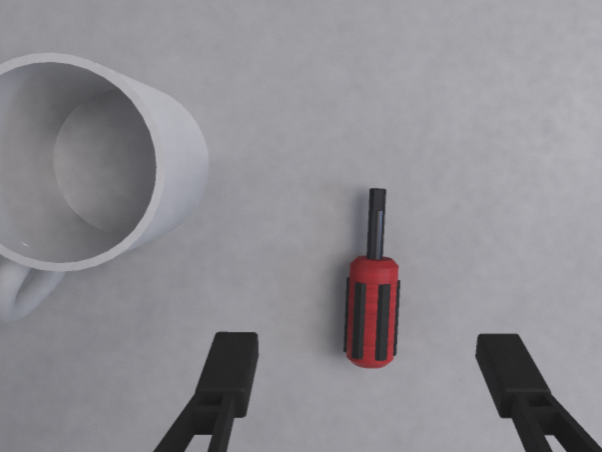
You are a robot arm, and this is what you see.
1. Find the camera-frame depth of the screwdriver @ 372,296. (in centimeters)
26.9
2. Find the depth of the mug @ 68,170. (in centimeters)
28.8
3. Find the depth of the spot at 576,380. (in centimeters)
29.4
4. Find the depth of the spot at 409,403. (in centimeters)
29.8
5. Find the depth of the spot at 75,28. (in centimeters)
28.4
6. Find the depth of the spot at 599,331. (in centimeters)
29.1
